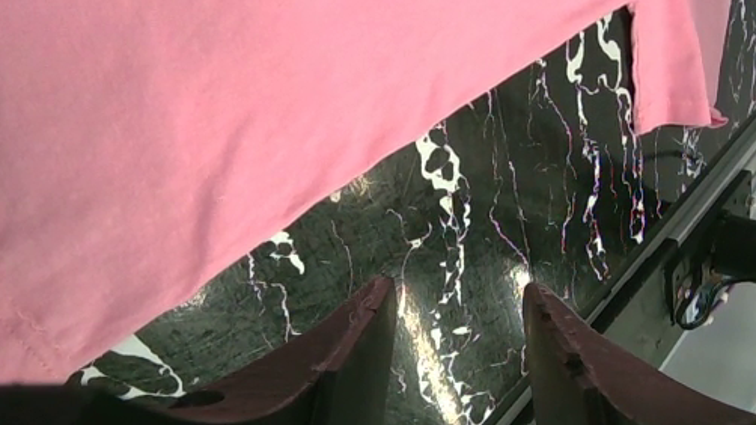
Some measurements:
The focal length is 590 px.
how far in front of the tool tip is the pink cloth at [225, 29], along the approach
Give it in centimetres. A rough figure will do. 10 centimetres
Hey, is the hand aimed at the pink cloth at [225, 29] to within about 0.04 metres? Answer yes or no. No
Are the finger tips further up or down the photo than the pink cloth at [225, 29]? Down
